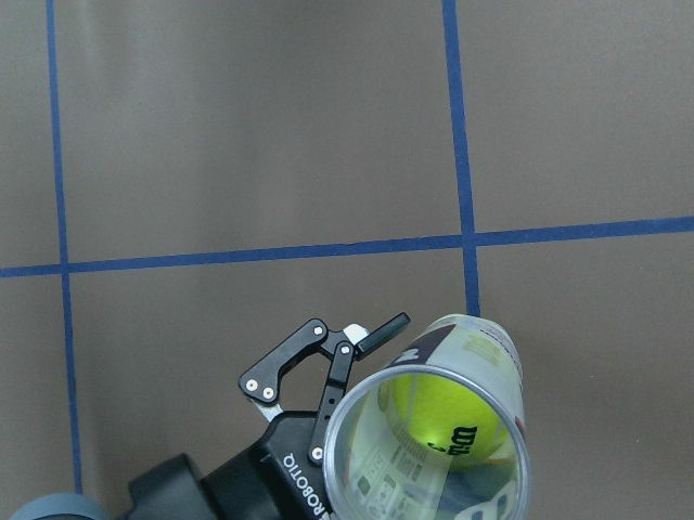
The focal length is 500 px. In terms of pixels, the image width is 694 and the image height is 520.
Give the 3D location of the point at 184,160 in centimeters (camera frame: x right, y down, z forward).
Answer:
(-14.9, -8.9, 45.9)

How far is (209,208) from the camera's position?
451 mm

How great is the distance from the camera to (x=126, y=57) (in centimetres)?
47.7

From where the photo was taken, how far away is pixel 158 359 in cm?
47.2

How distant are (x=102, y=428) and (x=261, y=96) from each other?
357 millimetres

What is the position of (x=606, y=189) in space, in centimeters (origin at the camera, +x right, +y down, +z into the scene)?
(18.2, -4.9, 35.0)

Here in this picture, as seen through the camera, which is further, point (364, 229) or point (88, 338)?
point (88, 338)

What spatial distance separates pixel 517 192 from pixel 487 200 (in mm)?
22

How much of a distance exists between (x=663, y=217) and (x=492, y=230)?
0.367 feet

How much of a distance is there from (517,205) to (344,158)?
0.141m

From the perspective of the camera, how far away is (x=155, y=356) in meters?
0.473

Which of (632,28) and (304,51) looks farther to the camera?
(304,51)

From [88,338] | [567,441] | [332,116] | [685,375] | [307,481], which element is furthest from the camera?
[88,338]

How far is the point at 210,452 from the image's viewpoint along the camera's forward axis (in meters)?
0.455

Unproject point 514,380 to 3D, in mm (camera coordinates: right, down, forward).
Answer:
(79, 58, 237)

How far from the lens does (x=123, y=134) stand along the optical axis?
480 millimetres

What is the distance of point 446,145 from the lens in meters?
0.385

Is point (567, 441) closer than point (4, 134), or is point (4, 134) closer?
point (567, 441)

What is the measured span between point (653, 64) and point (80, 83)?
49.9cm

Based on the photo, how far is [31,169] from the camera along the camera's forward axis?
518 millimetres

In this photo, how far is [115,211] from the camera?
1.591ft

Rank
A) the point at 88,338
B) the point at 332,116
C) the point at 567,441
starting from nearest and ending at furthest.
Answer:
1. the point at 567,441
2. the point at 332,116
3. the point at 88,338

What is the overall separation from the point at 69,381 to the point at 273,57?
377 millimetres
